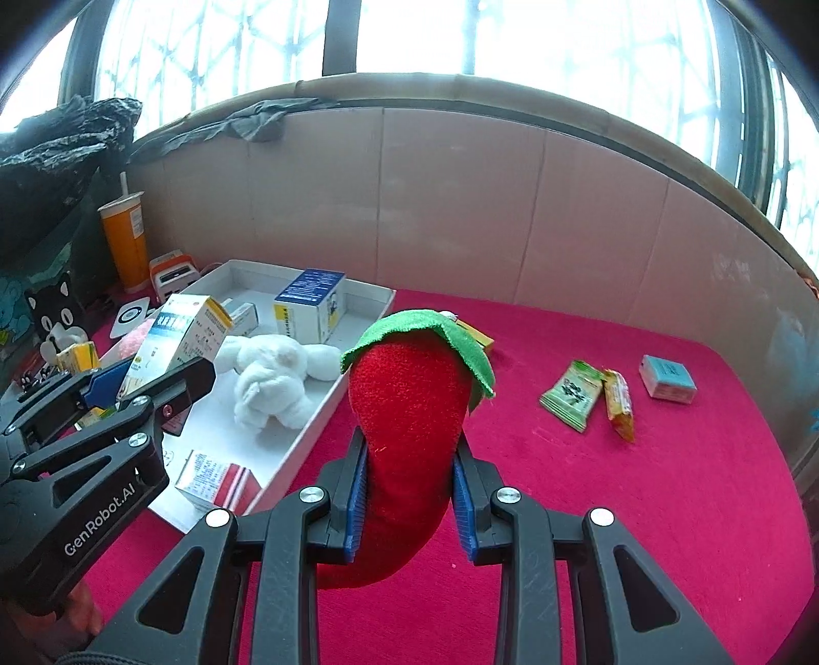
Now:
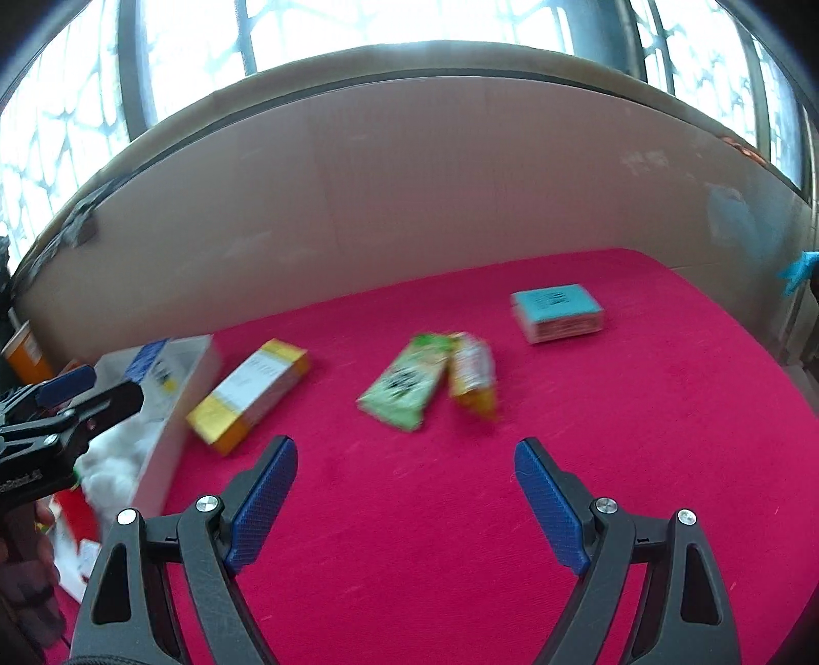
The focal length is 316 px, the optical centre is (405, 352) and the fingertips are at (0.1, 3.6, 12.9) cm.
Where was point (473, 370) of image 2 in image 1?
[626, 401]
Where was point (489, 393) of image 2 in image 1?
[631, 421]
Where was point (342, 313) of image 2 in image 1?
[509, 319]
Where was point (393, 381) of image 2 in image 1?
[567, 390]
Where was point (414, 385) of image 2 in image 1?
[582, 398]
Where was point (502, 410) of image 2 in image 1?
[633, 436]
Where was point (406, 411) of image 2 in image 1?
[578, 415]
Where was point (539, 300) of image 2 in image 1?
[662, 366]
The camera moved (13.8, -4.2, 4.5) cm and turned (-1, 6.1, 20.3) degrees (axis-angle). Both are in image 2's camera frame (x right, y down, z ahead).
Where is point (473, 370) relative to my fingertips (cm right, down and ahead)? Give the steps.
Same point in image 1: (626, 401)
Lens distortion: too large to triangulate
Depth ≈ 21.9 cm
Right of the camera = (x - centre x) × depth / focal length = (473 - 405) × 21.9 / 316 = 4.7 cm
Down from the camera = (y - centre y) × depth / focal length = (370 - 352) × 21.9 / 316 = 1.2 cm
Offset = (right, down, depth) - fingertips = (4.7, 1.2, 21.9) - (0.1, 3.6, 12.9) = (4.6, -2.4, 9.0) cm
Between the fingers? no
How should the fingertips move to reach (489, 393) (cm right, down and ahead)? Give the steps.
Same point in image 1: (631, 421)
Lens distortion: too large to triangulate
Depth ≈ 21.2 cm
Right of the camera ≈ 5.8 cm
Down from the camera ≈ 2.8 cm
Offset = (right, down, depth) - fingertips = (5.8, 2.8, 21.2) - (0.1, 3.6, 12.9) = (5.7, -0.8, 8.3) cm
Between the fingers? no
